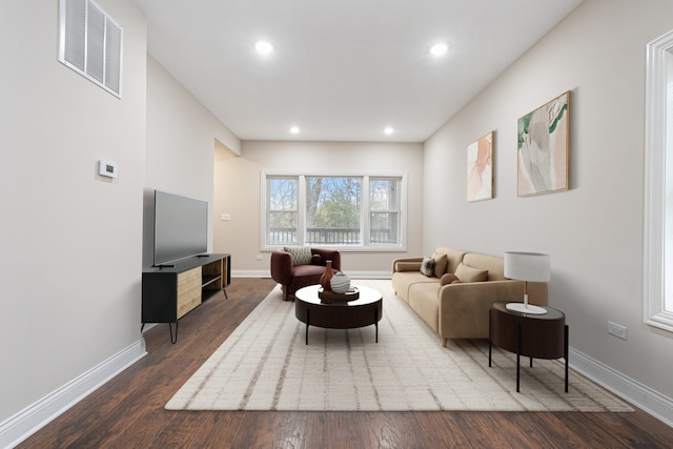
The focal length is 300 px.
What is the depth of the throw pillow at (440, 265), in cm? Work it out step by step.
Opposite edges: (438, 253), (439, 278)
Real size ≈ 37.1 cm
Size in pixels = sqrt((439 - 438)^2 + (278 - 253)^2) = 25 px
Distance = focal length * real size / size in pixels = 300 * 37.1 / 25 = 445.2 cm
